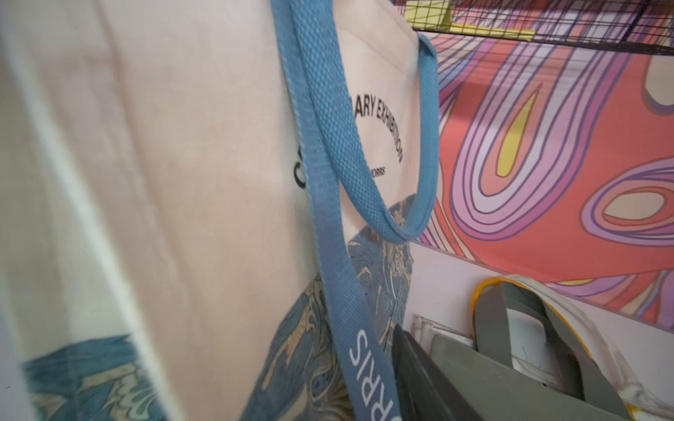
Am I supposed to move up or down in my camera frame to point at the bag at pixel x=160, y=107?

up

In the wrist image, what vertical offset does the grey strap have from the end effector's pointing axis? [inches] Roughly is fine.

down: 8 in

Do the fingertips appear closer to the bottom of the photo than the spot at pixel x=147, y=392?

no

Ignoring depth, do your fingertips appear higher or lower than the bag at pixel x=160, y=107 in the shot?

lower

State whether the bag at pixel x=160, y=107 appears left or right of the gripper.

left

